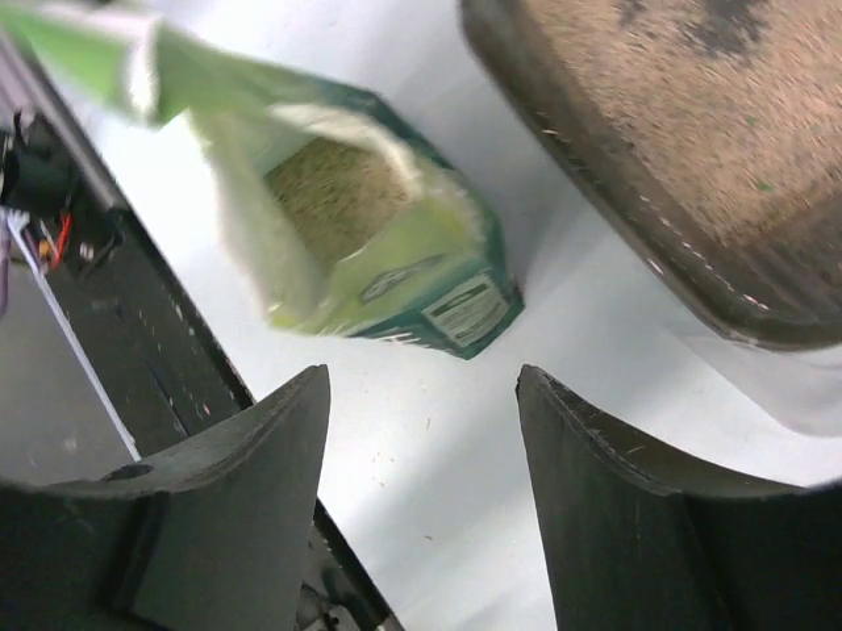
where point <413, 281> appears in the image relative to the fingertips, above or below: above
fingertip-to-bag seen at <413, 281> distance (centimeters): 9
